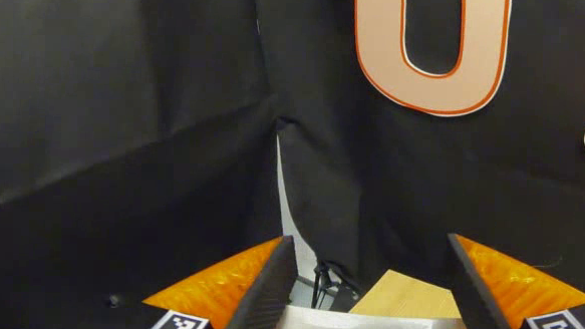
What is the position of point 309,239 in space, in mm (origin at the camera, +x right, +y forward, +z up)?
(46, 1028, -278)

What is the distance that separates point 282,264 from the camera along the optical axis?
0.138 metres

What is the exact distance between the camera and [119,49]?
0.465 m

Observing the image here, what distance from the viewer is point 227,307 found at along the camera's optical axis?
0.097m

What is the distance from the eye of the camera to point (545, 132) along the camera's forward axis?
14.14 inches

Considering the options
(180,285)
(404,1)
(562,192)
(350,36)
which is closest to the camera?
(180,285)

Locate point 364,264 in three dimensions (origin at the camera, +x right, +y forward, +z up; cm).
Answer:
(21.7, 99.3, -37.9)

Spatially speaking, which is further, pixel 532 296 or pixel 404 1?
pixel 404 1

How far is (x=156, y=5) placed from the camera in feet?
1.619

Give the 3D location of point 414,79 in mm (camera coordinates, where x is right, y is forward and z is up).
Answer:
(213, 514, 167)

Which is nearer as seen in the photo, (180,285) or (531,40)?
(180,285)

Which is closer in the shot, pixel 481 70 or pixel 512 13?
pixel 512 13

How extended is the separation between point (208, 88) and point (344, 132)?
1.116ft

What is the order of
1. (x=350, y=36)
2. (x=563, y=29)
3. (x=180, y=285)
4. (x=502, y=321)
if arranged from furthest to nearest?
1. (x=350, y=36)
2. (x=563, y=29)
3. (x=180, y=285)
4. (x=502, y=321)

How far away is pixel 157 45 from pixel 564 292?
63.5 cm

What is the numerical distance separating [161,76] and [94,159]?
210mm

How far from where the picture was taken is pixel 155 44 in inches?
20.29

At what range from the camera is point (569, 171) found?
347mm

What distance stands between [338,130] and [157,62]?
453mm

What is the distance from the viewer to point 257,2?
69.1cm

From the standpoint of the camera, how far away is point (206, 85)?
2.062 feet

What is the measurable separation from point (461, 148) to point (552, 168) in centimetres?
16.4

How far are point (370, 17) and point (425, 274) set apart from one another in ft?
2.193
